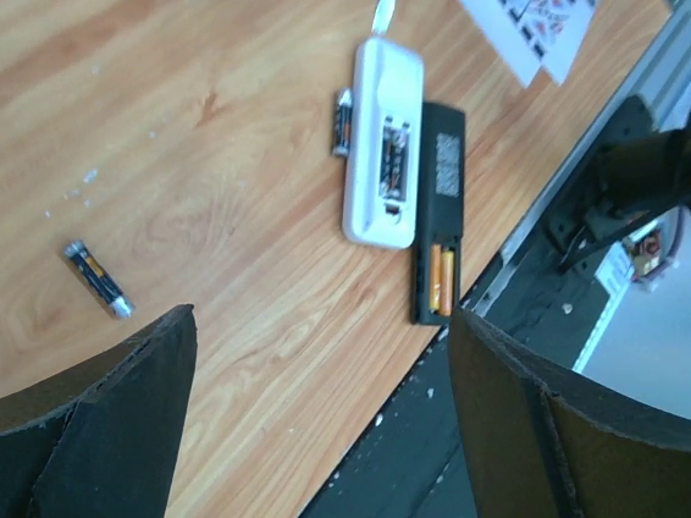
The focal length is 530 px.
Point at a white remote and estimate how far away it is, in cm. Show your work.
Pixel: (380, 200)
Edge pixels: (378, 245), (389, 40)
Apparent size = √((389 - 378)² + (245 - 40)²) = 205 px
Physical size ≈ 13.2 cm
Distance = focal length · physical size / apparent size = 530 · 13.2 / 205 = 34.1 cm
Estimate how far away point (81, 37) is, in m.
0.259
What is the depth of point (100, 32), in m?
0.264
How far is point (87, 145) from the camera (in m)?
0.257
